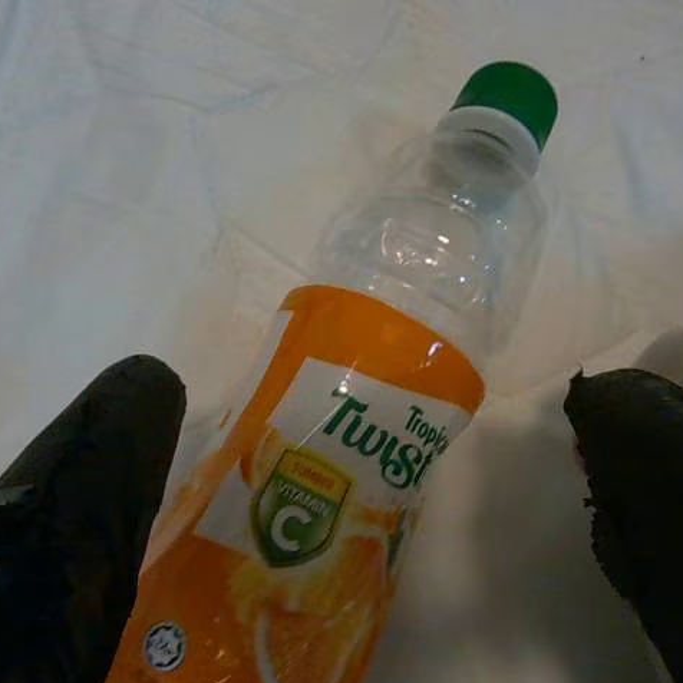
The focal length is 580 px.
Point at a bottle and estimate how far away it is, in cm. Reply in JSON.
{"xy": [271, 566], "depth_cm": 11.2}
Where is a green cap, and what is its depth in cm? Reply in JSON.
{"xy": [514, 89], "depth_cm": 15.7}
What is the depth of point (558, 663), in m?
0.150
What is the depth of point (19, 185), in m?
0.176
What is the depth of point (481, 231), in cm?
14.3
